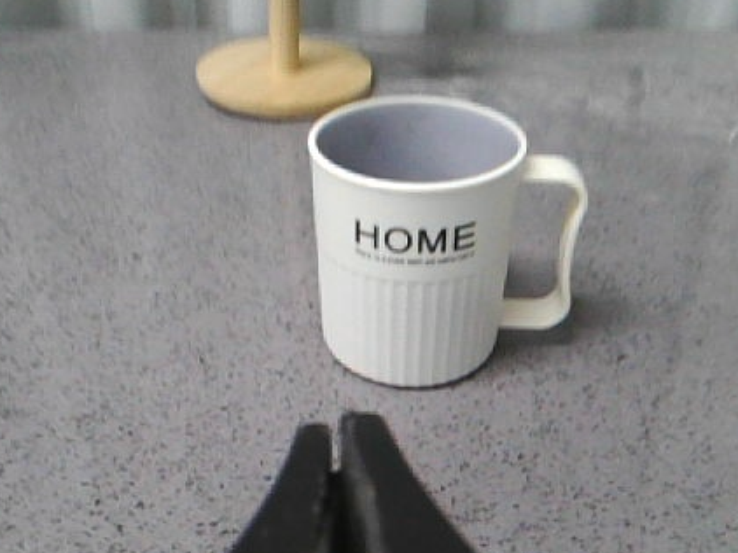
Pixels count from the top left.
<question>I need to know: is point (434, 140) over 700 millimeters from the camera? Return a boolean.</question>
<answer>false</answer>
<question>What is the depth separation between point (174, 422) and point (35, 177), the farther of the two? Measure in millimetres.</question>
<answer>164 millimeters</answer>
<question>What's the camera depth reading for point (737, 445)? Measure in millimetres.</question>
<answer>331 millimeters</answer>
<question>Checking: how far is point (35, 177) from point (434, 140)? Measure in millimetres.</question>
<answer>260 millimeters</answer>
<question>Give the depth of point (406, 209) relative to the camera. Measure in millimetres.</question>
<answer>300 millimeters</answer>
